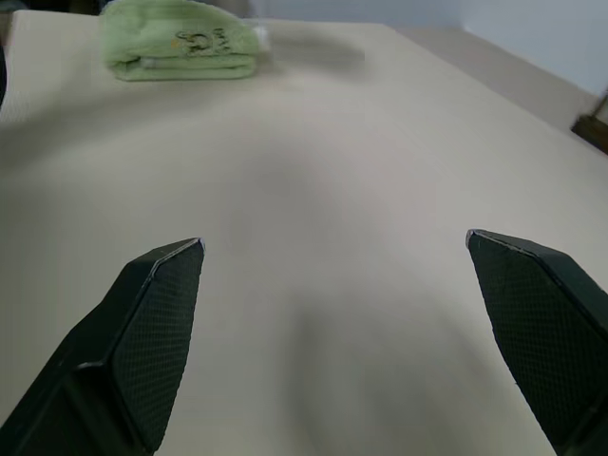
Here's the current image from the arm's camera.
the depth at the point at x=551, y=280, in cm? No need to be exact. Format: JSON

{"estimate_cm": 7}

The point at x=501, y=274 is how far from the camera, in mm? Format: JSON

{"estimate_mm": 86}

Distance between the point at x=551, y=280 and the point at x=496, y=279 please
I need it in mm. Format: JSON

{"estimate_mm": 20}

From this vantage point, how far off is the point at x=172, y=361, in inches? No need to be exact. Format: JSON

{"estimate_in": 3}

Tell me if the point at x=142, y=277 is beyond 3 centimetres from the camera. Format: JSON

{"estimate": true}

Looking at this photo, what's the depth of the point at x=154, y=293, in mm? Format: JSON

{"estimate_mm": 70}

